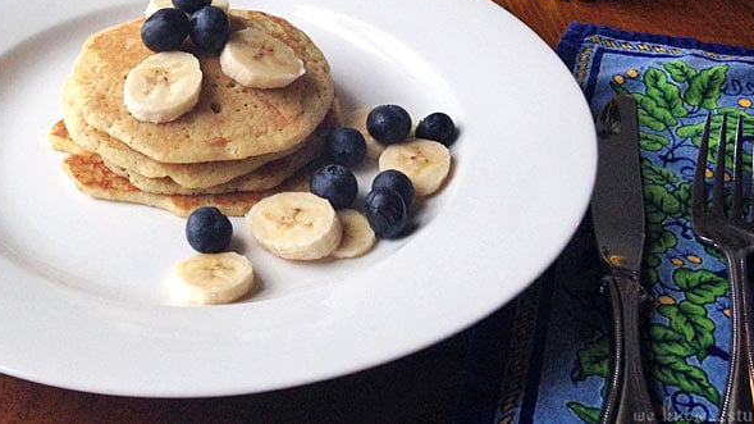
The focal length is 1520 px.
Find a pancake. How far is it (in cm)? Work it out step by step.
Position in the image: (219, 97)
Endpoints: (65, 92), (329, 105)
Apparent size = √((329 - 65)² + (105 - 92)²) = 264 px
Actual size ≈ 10.2 cm
Depth = focal length · actual size / apparent size = 1520 · 10.2 / 264 = 58.7 cm
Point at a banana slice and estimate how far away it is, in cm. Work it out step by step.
Position in the image: (295, 226)
Endpoints: (246, 217), (341, 233)
Apparent size = √((341 - 246)² + (233 - 217)²) = 96 px
Actual size ≈ 3.5 cm
Depth = focal length · actual size / apparent size = 1520 · 3.5 / 96 = 55.4 cm
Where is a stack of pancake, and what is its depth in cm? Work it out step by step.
Position in the image: (204, 136)
Endpoints: (50, 133), (337, 118)
Apparent size = √((337 - 50)² + (133 - 118)²) = 287 px
Actual size ≈ 11.0 cm
Depth = focal length · actual size / apparent size = 1520 · 11.0 / 287 = 58.3 cm
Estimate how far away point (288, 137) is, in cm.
57.9
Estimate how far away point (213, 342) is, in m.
0.495
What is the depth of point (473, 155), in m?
0.585
